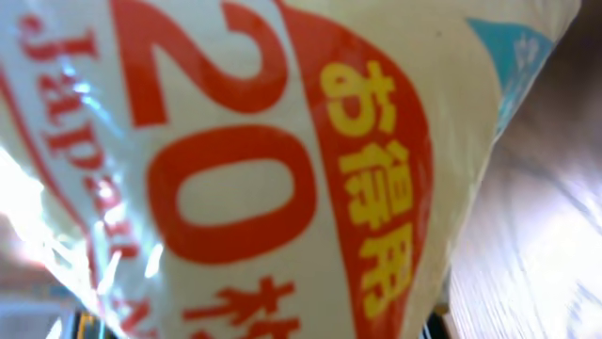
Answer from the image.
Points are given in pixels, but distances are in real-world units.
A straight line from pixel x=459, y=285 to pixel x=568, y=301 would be 10.8 centimeters long.
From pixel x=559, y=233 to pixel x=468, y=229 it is 8.7 centimeters.
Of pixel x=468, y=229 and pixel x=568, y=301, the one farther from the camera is pixel x=468, y=229.
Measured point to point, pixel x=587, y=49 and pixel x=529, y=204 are 12.5 centimeters apart.
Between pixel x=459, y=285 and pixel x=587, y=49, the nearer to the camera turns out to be pixel x=587, y=49.
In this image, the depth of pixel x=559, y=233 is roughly 23.8 centimeters.
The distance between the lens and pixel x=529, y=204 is 26.0 centimeters.
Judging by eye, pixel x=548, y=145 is 24.4 centimeters from the camera.
